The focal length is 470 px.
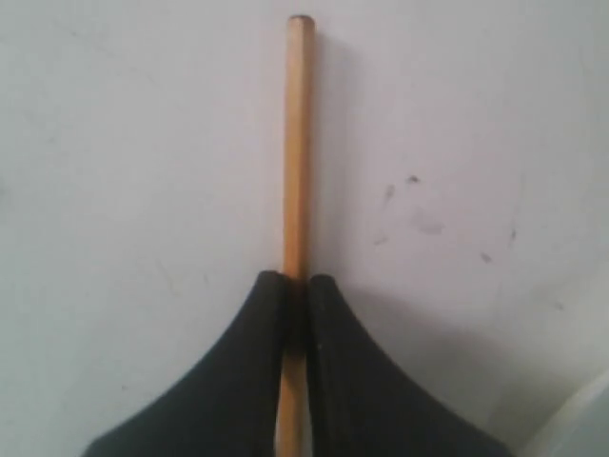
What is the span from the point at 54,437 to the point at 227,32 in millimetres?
111

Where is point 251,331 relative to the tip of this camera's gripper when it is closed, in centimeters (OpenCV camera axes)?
(-1.0, -0.7, -2.4)

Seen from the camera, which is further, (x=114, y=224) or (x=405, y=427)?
(x=114, y=224)

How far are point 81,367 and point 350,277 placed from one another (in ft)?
0.237

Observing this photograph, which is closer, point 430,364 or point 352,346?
point 352,346

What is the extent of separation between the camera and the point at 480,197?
0.423ft

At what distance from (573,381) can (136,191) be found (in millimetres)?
138

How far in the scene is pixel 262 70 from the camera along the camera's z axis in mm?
118

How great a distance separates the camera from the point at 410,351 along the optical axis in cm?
13.0

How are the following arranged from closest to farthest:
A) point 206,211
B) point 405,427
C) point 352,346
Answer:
1. point 405,427
2. point 352,346
3. point 206,211

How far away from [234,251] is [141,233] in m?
0.024

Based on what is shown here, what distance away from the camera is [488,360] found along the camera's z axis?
138mm

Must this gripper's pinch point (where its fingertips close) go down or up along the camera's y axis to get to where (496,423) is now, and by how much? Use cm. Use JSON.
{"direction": "down", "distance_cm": 3.2}

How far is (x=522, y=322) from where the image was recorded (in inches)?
5.30

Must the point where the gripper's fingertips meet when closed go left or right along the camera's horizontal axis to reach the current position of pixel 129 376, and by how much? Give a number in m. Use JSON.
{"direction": "left", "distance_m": 0.044}

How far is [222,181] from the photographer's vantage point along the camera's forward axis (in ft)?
0.398

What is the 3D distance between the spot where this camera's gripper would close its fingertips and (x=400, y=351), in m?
0.030

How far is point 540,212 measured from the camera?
0.132 metres

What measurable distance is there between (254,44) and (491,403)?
0.120 metres

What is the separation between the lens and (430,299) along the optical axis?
130 millimetres

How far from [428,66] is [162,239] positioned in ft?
0.271

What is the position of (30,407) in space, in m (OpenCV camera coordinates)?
(-0.068, 0.050, 0.118)

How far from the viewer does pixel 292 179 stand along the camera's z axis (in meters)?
0.118

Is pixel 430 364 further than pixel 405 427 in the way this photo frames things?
Yes

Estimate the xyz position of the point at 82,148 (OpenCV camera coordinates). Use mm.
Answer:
(-55, -15, 117)

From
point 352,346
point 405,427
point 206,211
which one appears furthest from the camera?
point 206,211

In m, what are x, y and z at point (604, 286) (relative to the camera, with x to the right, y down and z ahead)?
(0.087, 0.023, 0.137)
